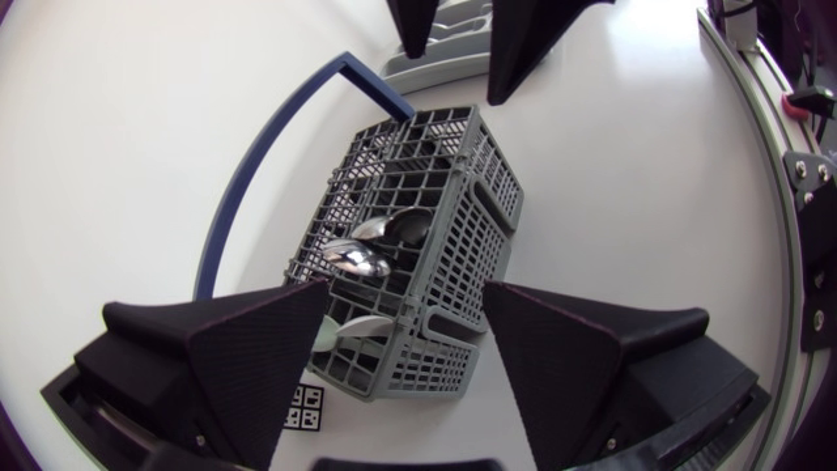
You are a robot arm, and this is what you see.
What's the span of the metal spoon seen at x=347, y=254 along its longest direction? ~39 millimeters
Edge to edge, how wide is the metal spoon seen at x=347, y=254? ~17 millimeters
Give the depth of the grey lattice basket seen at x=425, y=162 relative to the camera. ~214 millimeters
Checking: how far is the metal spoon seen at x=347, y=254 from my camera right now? ~153 millimeters
